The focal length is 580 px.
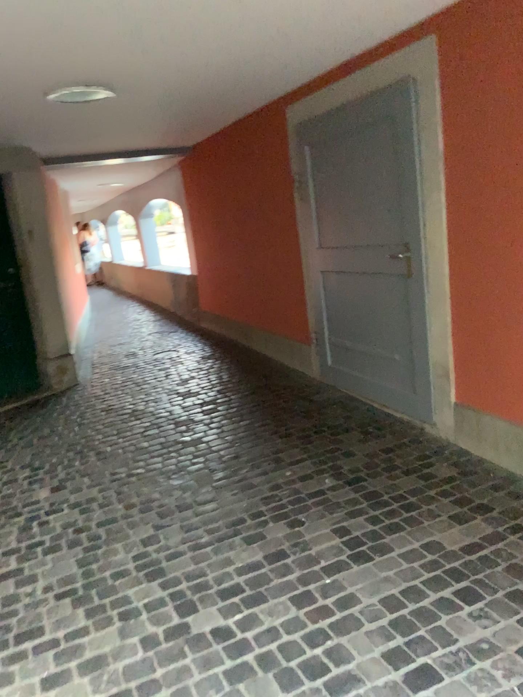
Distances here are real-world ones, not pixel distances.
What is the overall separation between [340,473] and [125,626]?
1.34 m

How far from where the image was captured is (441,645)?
1801 millimetres

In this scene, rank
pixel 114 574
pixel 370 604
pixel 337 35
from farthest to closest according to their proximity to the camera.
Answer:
pixel 337 35 → pixel 114 574 → pixel 370 604

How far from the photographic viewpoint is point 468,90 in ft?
8.61

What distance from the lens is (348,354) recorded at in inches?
161

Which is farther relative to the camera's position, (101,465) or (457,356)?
(101,465)

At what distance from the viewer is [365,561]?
225cm

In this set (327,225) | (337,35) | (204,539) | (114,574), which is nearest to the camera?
(114,574)

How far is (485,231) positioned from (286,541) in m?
1.67

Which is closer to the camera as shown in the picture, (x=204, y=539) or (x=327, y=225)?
(x=204, y=539)

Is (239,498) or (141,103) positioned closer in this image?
(239,498)

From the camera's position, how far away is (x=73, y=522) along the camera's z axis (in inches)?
109

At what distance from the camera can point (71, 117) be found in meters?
3.77

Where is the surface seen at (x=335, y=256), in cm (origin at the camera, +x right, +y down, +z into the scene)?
(51, -58, 398)

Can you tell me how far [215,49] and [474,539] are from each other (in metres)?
2.48

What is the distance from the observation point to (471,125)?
265cm

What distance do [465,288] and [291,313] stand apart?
82.2 inches

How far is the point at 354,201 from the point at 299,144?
76cm

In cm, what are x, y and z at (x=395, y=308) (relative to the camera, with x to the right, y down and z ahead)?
(80, -20, 344)

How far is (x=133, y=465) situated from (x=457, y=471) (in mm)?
1785

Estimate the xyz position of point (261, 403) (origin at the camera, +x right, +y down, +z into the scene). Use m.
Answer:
(0.01, 0.45, 4.19)

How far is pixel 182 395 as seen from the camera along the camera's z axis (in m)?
4.56

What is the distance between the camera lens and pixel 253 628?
1.96 m
